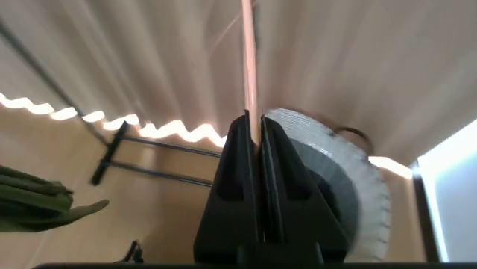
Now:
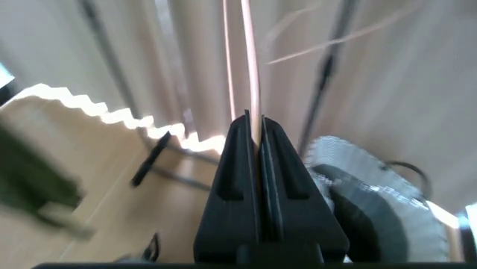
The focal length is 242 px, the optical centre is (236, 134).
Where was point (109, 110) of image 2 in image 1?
[56, 109]
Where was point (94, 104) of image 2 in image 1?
[36, 105]
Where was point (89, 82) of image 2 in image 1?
[21, 82]
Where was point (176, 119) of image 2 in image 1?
[127, 110]
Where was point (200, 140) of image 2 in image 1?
[156, 127]
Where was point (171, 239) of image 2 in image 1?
[140, 231]
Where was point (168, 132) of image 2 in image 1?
[124, 122]
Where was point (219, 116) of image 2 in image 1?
[172, 102]
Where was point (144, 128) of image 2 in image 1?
[96, 123]
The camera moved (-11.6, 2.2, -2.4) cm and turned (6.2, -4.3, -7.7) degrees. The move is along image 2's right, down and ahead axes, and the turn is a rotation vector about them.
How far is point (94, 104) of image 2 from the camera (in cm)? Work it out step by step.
Match in image 1: (36, 105)
Lens distortion: small
With the camera's turn undone = (36, 105) rotated by (-6.2, 4.3, 7.7) degrees = (70, 109)
Parallax in x = 70 - 94 = -24 px
Pixels from centre = 70 - 236 = -166 px
Depth = (focal length · move right - pixels from centre · move ahead) / parallax = (242 · (-11.6) - (-166) · (-2.4)) / (-24) = (-2807.2 - 398.4) / (-24) = -3205.6 / (-24) = 133.6 cm
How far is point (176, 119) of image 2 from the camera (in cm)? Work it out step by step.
Match in image 1: (127, 110)
Lens distortion: small
With the camera's turn undone = (127, 110) rotated by (-6.2, 4.3, 7.7) degrees = (151, 124)
Parallax in x = 151 - 176 = -25 px
Pixels from centre = 151 - 236 = -85 px
Depth = (focal length · move right - pixels from centre · move ahead) / parallax = (242 · (-11.6) - (-85) · (-2.4)) / (-25) = (-2807.2 - 204) / (-25) = -3011.2 / (-25) = 120.4 cm
